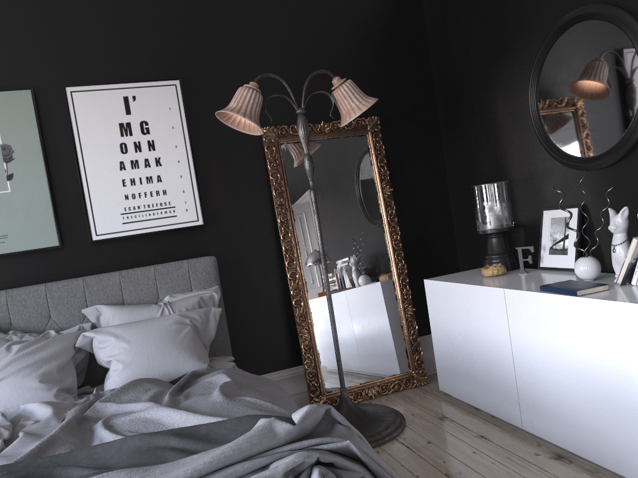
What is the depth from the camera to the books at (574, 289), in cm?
283.4
